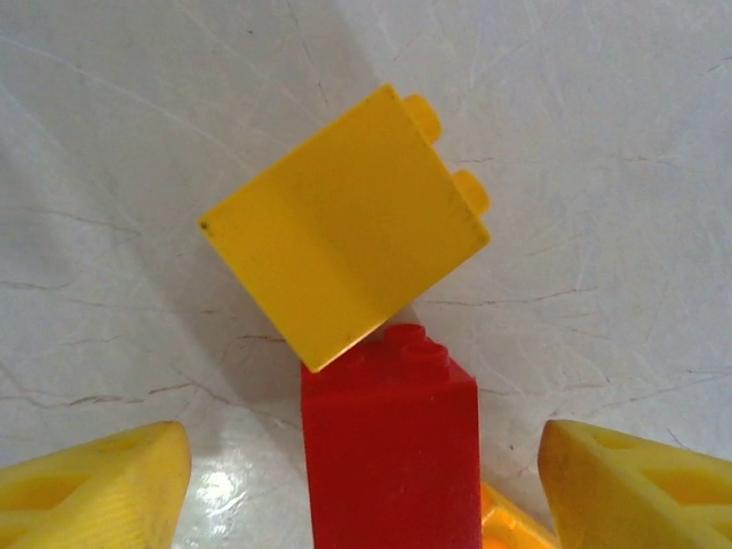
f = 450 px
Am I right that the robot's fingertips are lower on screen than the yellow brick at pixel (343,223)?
yes
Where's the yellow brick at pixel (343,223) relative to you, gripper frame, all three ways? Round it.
left 0 cm / up 5 cm / forward 0 cm
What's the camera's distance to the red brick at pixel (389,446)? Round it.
around 8 cm
